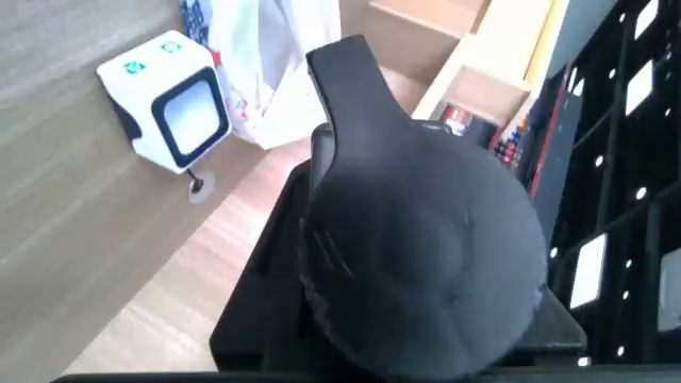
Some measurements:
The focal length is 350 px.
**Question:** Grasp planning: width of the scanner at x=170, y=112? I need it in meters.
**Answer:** 0.109m.

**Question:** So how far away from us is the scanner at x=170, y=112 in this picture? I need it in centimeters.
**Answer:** 34.0cm.

